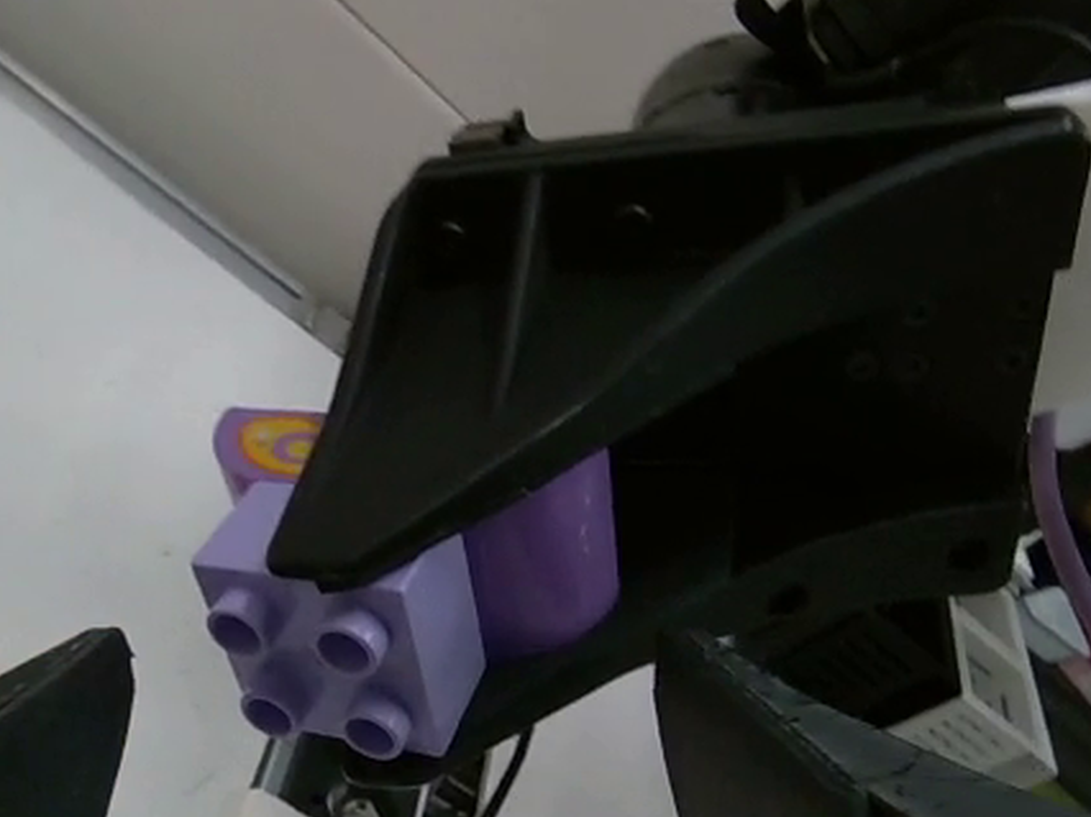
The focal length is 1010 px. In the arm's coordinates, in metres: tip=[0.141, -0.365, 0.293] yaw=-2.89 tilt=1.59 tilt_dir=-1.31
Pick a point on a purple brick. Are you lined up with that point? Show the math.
Purple brick: pixel (375, 667)
Where the gripper would land if lowered straight down: (385, 648)
Gap right in the picture ≈ -0.011 m
Gap up in the picture ≈ -0.015 m
Picture right, in the arm's axes = (cos(yaw), sin(yaw)) = (cos(-2.89), sin(-2.89)) = (-0.969, -0.249)
Picture up, in the arm's axes = (-sin(yaw), cos(yaw)) = (0.249, -0.969)
Move = gap right · picture right + gap up · picture up = -0.011 · (-0.969, -0.249) + (-0.015) · (0.249, -0.969) = (0.007, 0.017) m
New position = tip + move = (0.141, -0.365) + (0.007, 0.017) = (0.148, -0.348) m
Length of the move = √(0.007² + 0.017²) = 0.018 m
Lined up (within 0.02 m)? 0.018 < 0.02, so yes
